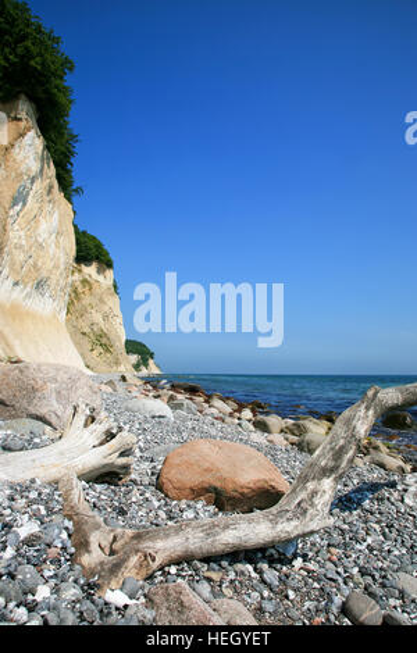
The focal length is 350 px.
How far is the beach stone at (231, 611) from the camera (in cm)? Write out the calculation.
Edges: (211, 602), (257, 623)
True span ≈ 33.5 cm
Span in the image = sqrt((257 - 211)^2 + (623 - 602)^2) = 51 px
Distance from the camera = focal length * true span / span in the image = 350 * 33.5 / 51 = 229.9 cm
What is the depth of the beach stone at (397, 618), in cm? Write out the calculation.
Edges: (383, 621), (410, 621)
True span ≈ 20.1 cm
Span in the image = 410 - 383 = 27 px
Distance from the camera = focal length * true span / span in the image = 350 * 20.1 / 27 = 260.6 cm
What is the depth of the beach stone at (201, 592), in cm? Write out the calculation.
Edges: (194, 581), (212, 600)
True span ≈ 19.2 cm
Span in the image = sqrt((212 - 194)^2 + (600 - 581)^2) = 26 px
Distance from the camera = focal length * true span / span in the image = 350 * 19.2 / 26 = 258.5 cm
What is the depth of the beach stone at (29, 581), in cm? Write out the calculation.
Edges: (17, 567), (35, 592)
True span ≈ 19.5 cm
Span in the image = sqrt((35 - 17)^2 + (592 - 567)^2) = 31 px
Distance from the camera = focal length * true span / span in the image = 350 * 19.5 / 31 = 220.2 cm
